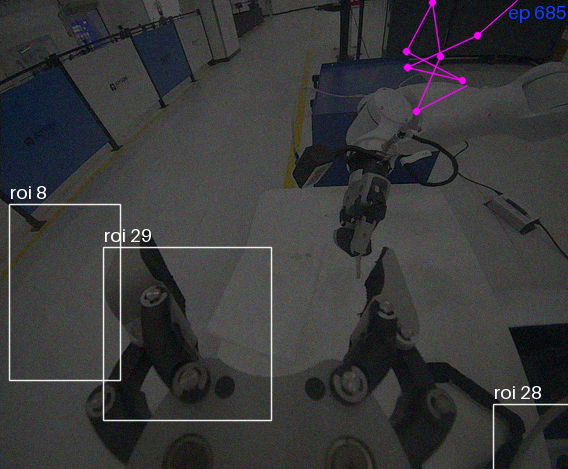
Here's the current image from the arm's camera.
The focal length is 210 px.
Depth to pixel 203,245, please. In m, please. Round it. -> 1.5
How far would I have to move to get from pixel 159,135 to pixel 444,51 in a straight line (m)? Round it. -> 4.4
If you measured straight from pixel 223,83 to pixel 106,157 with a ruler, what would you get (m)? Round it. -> 2.6
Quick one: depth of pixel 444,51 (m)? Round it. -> 2.9
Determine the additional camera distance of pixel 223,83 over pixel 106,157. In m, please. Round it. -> 1.2
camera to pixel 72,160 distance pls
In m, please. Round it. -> 2.3
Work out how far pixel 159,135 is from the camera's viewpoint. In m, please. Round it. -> 2.9
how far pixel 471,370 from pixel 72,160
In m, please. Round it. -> 3.5
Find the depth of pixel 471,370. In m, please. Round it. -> 0.4
